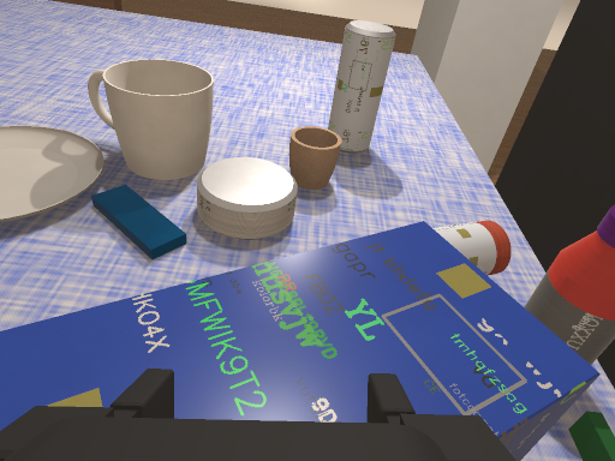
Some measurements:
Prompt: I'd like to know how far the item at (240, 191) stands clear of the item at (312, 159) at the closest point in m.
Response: 0.02 metres

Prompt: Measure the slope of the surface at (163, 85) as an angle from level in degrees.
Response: 86°

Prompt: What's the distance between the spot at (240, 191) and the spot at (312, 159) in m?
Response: 0.09 metres

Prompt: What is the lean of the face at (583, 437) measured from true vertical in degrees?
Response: 0°

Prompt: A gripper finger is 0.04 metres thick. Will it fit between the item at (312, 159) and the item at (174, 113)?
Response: yes

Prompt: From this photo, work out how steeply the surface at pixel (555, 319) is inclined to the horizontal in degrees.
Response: 90°

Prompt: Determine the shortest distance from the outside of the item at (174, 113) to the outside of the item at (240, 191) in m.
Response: 0.03 metres

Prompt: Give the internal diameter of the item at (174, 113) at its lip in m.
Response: 0.09 metres

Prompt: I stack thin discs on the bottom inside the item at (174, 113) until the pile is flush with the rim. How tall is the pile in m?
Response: 0.08 metres

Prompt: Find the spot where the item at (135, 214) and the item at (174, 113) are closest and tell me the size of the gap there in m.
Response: 0.03 metres

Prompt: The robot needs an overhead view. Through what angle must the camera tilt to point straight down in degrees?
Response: 53°

